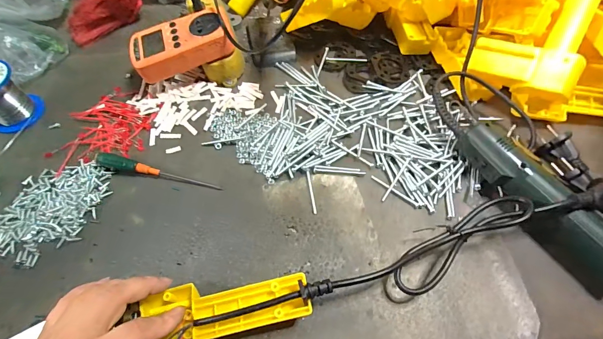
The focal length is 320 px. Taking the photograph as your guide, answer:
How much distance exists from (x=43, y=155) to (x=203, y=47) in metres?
0.236

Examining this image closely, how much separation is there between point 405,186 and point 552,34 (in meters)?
0.263

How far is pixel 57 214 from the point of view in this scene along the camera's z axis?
312mm

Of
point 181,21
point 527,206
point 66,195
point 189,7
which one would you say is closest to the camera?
point 527,206

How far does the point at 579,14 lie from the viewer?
0.392 m

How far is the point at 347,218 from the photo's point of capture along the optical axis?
330 millimetres

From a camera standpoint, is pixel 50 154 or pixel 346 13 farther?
pixel 346 13

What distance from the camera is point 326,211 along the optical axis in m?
0.331

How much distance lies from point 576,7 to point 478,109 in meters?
0.148

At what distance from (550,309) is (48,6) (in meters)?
0.741

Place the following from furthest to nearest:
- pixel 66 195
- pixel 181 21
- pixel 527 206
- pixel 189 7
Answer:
pixel 189 7
pixel 181 21
pixel 66 195
pixel 527 206

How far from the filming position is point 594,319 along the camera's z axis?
11.57 inches

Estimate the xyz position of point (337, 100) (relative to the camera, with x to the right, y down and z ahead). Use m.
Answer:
(0.046, -0.090, 0.419)

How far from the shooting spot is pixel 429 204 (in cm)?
34.4

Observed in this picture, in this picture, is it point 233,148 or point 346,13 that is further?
point 346,13

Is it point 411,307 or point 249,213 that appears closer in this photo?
point 411,307

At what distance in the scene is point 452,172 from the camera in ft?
1.190

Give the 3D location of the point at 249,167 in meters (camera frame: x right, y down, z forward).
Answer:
(-0.061, -0.003, 0.363)

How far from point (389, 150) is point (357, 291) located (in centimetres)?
16.4

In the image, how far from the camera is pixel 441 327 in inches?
11.23

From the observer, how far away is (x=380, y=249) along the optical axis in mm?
317

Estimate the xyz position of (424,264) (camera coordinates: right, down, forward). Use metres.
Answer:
(0.118, 0.092, 0.315)

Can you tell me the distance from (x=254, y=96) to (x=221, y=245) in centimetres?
20.4
